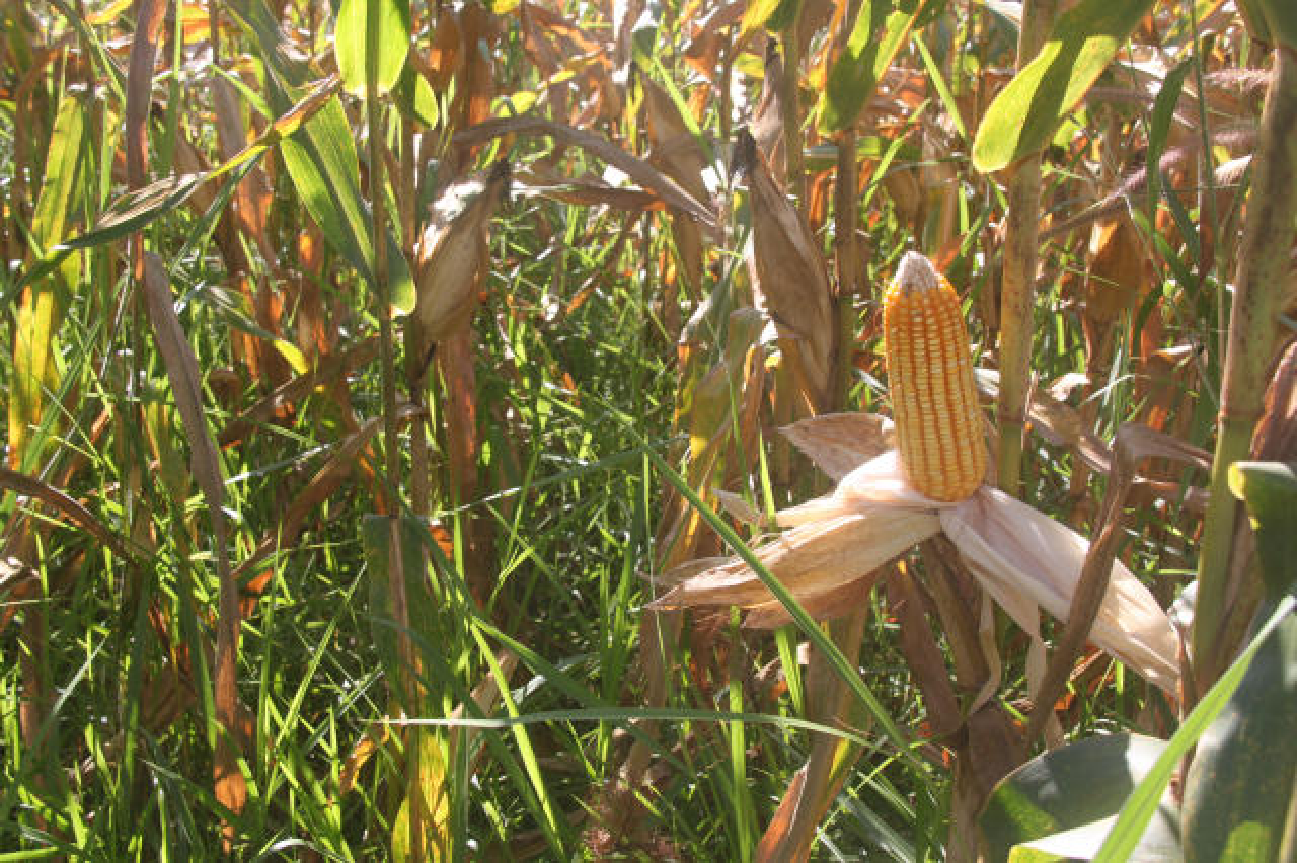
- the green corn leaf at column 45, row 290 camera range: 169 centimetres
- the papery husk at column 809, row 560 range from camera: 131 centimetres
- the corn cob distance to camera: 126 centimetres
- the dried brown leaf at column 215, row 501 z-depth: 145 centimetres
